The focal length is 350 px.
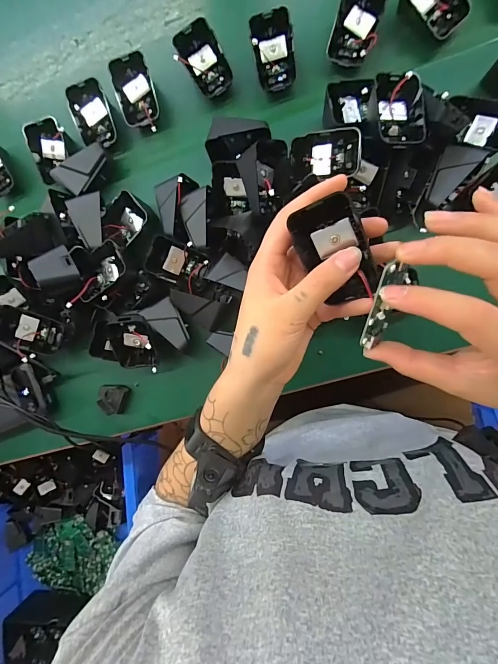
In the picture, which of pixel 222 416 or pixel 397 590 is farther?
pixel 222 416

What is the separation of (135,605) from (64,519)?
2.215 ft

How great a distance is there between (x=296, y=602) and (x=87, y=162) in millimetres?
447

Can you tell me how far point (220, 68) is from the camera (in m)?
0.402

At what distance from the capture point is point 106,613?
0.720 ft

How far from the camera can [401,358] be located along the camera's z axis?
22.7cm

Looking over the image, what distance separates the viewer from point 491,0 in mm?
363

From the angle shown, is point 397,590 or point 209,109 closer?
point 397,590

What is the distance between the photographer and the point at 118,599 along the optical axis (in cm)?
22.6

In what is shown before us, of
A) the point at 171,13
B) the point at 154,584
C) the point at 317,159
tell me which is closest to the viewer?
the point at 154,584

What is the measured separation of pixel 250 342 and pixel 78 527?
30.16 inches

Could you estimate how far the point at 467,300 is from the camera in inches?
6.91

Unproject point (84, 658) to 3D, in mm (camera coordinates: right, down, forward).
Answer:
(-95, 188, 200)

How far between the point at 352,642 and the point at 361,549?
51 mm

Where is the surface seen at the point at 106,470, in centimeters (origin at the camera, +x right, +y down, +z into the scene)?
(-27.2, 26.5, 67.0)

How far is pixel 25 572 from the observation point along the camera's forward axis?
2.575 feet

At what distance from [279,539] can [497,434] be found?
213 mm

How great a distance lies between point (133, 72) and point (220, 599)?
1.649 feet

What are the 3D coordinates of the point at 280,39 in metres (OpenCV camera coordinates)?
(0.034, -0.314, 0.380)

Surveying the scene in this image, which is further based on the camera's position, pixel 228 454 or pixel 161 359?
pixel 161 359

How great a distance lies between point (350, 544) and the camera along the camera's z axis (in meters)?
0.205

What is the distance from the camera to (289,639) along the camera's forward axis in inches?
6.30

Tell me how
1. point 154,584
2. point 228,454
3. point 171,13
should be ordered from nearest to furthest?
point 154,584, point 228,454, point 171,13
